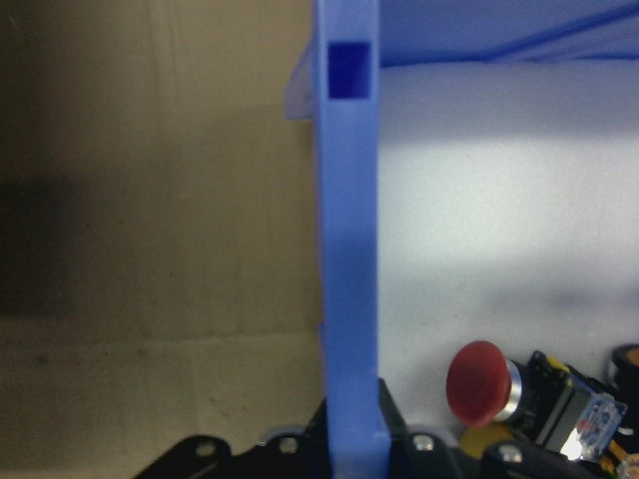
Of the blue wall seen at (x=348, y=249) and point (x=105, y=163), the camera is farther from point (x=105, y=163).
The 3D distance between the blue wall seen at (x=348, y=249) and point (x=173, y=147) comes to 20 centimeters.
The camera depth at point (x=620, y=87) is 26 centimeters.
The estimated depth of point (x=173, y=147) from the camera is 26 centimeters.
Point (x=533, y=158) and point (x=568, y=268) sit about 7 centimeters from each other.
Measured from the camera, point (x=568, y=268) is 28 centimeters away.
Along the camera's viewing axis, point (x=533, y=158) is 26 centimeters out.
